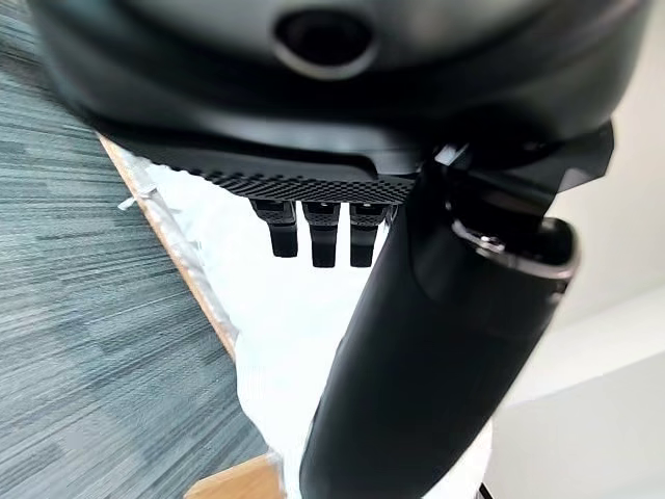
What is the depth value of the spot at pixel (77,473) (cm)? Roughly is fine.
=> 49 cm, roughly.
The spot at pixel (391,303) and the spot at pixel (109,383): which of them is farther from the lens?
=> That would be the spot at pixel (109,383).
If you stretched a string from the spot at pixel (54,238) straight to the spot at pixel (77,473), how long would it be (cm)? Roughly is fine.
=> Approximately 44 cm.
I need to know which of the spot at pixel (16,83) and the spot at pixel (207,184) is farther from the camera.
=> The spot at pixel (16,83), by depth.
Could you check if the spot at pixel (12,229) is closer to the camera than 90 cm? (Y/N)
=> Y
does the spot at pixel (54,238) exceed 30 cm in distance from the camera
(Y/N)
=> Y
How far is the spot at pixel (12,229) away from the spot at pixel (109,383) (cm)? Roughly is fine.
=> Estimated: 34 cm.
